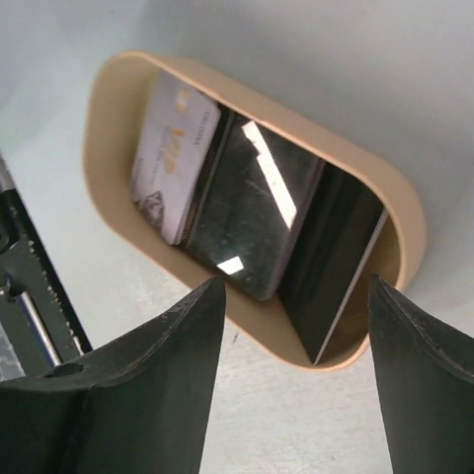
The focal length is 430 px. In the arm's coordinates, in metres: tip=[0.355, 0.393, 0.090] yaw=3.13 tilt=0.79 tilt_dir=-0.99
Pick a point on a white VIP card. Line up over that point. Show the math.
White VIP card: at (181, 114)
Spot straight below the gripper: (340, 256)
Error right in the image ~ -0.093 m
Error up in the image ~ 0.059 m
Image right, in the arm's axes = (cos(yaw), sin(yaw)) = (cos(3.13), sin(3.13)) = (-1.000, 0.012)
Image up, in the arm's axes = (-sin(yaw), cos(yaw)) = (-0.012, -1.000)
Move = error right * image right + error up * image up = -0.093 * (-1.000, 0.012) + 0.059 * (-0.012, -1.000) = (0.092, -0.060) m
New position = tip + move = (0.355, 0.393) + (0.092, -0.060) = (0.447, 0.333) m
Length of the move = sqrt(0.092**2 + (-0.060)**2) = 0.110 m
Lined up before moving (within 0.02 m)? 0.110 >= 0.02, so no
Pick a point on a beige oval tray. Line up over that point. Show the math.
Beige oval tray: at (128, 73)
Spot straight below the gripper: (340, 256)
Error right in the image ~ -0.126 m
Error up in the image ~ 0.081 m
Image right, in the arm's axes = (cos(yaw), sin(yaw)) = (cos(3.13), sin(3.13)) = (-1.000, 0.012)
Image up, in the arm's axes = (-sin(yaw), cos(yaw)) = (-0.012, -1.000)
Move = error right * image right + error up * image up = -0.126 * (-1.000, 0.012) + 0.081 * (-0.012, -1.000) = (0.125, -0.083) m
New position = tip + move = (0.355, 0.393) + (0.125, -0.083) = (0.480, 0.310) m
Length of the move = sqrt(0.125**2 + (-0.083)**2) = 0.150 m
Lined up before moving (within 0.02 m)? 0.150 >= 0.02, so no
